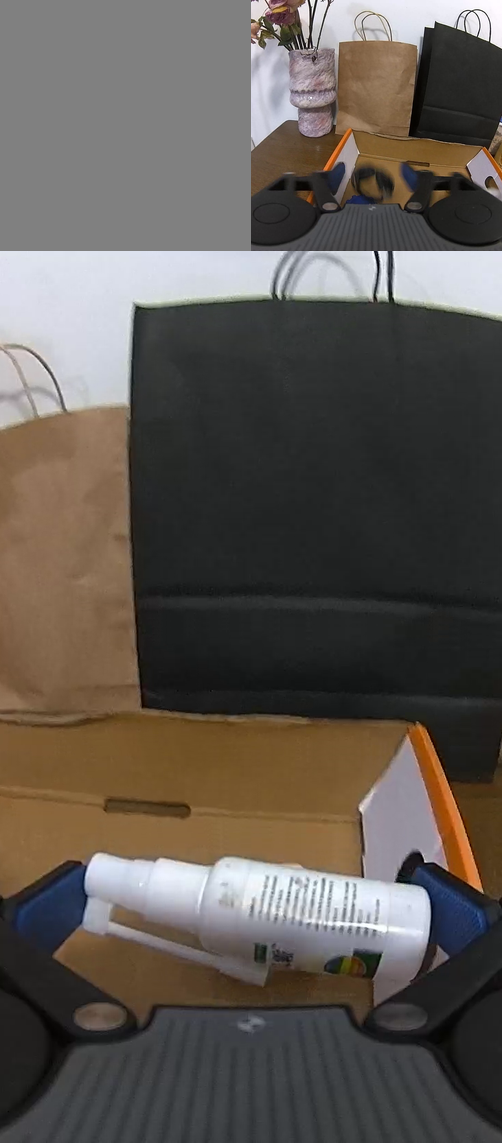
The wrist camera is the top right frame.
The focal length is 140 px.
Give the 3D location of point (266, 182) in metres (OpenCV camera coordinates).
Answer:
(-0.226, 0.116, 0.214)

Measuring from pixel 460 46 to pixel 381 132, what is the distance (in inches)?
11.52

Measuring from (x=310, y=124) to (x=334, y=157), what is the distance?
190 millimetres

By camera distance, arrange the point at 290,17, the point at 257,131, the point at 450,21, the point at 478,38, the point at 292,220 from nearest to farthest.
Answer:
the point at 292,220 < the point at 290,17 < the point at 478,38 < the point at 450,21 < the point at 257,131

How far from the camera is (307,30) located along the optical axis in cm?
34.3

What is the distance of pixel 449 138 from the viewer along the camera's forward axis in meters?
0.34

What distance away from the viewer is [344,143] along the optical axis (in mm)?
258

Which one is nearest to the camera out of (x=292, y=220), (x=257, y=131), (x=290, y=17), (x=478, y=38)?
(x=292, y=220)

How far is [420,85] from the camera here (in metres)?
0.34

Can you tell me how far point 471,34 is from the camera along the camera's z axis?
22.9 centimetres

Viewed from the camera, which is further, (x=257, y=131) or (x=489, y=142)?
(x=257, y=131)

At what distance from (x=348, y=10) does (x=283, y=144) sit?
1.389 ft

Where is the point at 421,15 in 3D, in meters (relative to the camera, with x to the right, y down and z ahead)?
(0.127, -0.311, 0.304)

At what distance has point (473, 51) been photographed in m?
0.24

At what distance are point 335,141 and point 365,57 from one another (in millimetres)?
233

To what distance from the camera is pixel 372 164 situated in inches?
12.24

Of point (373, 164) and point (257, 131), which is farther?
point (257, 131)

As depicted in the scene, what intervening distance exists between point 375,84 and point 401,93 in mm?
68

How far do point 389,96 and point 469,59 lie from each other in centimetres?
22.1

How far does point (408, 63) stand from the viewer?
0.33 meters

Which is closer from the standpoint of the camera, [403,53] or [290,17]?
[290,17]

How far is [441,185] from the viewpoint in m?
0.09

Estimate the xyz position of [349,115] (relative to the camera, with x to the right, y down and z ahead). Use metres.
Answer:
(-0.076, -0.028, 0.399)
